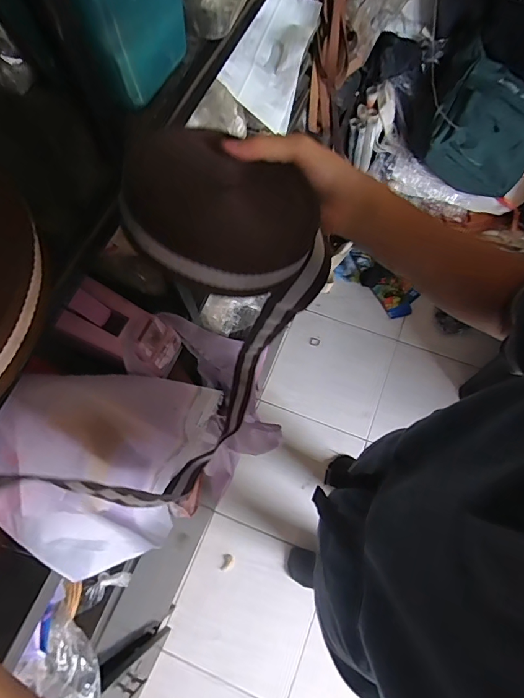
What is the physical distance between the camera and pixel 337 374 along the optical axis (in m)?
1.55

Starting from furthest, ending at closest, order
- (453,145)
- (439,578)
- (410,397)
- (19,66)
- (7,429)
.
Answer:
1. (410,397)
2. (453,145)
3. (7,429)
4. (19,66)
5. (439,578)

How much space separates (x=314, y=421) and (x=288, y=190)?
1.25 m

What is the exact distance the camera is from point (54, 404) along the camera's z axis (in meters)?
0.49

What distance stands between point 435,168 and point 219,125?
0.88 m

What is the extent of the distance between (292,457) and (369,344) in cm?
51.2

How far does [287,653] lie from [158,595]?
417 mm

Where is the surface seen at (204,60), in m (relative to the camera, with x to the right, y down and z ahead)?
(-0.059, -0.300, 0.440)

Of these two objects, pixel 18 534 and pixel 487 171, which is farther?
pixel 487 171

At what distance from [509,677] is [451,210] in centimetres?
132.3

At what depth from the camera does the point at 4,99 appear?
408 mm

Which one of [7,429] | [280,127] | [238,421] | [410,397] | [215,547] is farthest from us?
[410,397]

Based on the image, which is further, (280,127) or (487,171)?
(487,171)

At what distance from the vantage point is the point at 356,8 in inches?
30.81

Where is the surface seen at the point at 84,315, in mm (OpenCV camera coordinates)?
(-222, -41, 538)

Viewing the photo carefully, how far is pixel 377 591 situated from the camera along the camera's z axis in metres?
0.35

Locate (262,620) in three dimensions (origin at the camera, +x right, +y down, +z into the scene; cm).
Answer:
(0.4, 81.5, 127.4)

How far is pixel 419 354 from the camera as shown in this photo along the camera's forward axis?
5.044ft

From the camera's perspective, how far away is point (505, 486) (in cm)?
25.1

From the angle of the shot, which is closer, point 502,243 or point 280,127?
point 280,127

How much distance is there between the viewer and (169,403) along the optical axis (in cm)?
56.9

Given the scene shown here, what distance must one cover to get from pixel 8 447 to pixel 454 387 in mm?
1383

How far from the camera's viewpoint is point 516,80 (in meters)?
1.12
